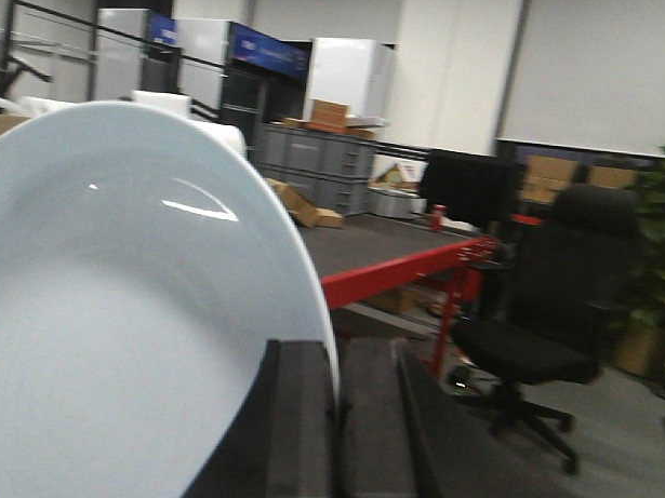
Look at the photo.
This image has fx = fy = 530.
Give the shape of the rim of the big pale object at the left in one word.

Curved

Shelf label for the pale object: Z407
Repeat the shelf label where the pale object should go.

Shelf Z407

What distance is the plate @ <118, 313> from the camera at? Measure in cm. A rough figure will do.

17 cm.

How far from the camera would you say the spot at <222, 408> is? Measure in cm. A rough figure will do.

16 cm.

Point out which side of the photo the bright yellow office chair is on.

The right, but the chair is black.

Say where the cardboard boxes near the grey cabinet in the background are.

Cardboard boxes are sitting on top of the grey cabinet.

